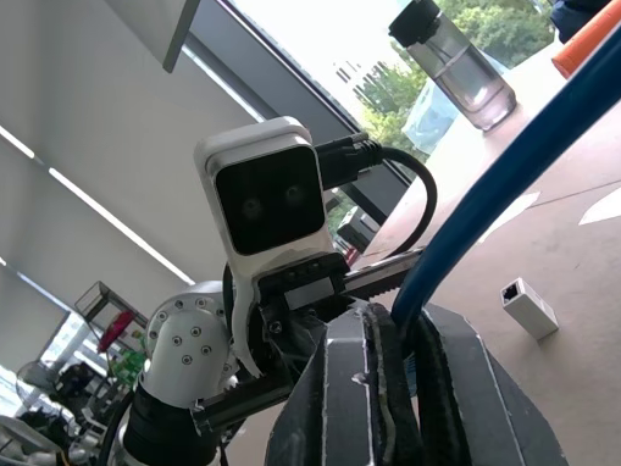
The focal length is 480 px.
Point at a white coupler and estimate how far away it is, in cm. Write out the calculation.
Location: (530, 309)
Endpoints: (506, 287), (551, 333)
Span in the image = √((551 − 506)² + (333 − 287)²) = 64 px
Actual span ≈ 4.0 cm
Depth = focal length × actual span / span in the image = 480 × 4.0 / 64 = 30.0 cm
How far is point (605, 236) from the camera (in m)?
0.32
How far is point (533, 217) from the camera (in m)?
0.41
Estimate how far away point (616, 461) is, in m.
0.21
